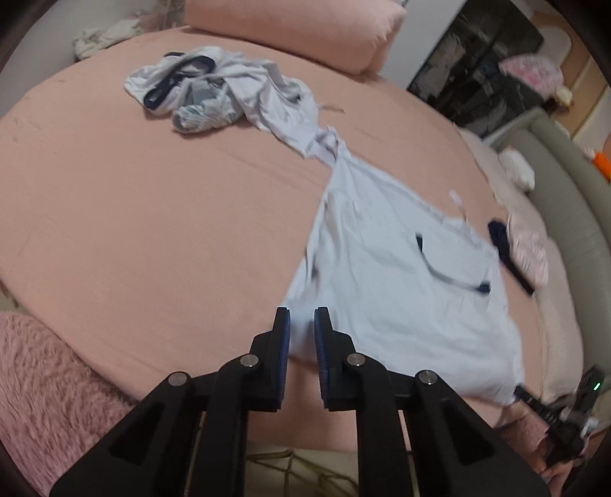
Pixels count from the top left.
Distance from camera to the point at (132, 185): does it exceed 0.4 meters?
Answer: No.
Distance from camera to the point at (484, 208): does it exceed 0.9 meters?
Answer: No.
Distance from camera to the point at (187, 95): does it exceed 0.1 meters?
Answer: Yes.
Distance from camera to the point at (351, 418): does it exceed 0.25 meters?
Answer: No.
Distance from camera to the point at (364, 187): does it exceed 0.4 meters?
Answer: No.
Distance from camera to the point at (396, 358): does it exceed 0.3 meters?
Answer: No.
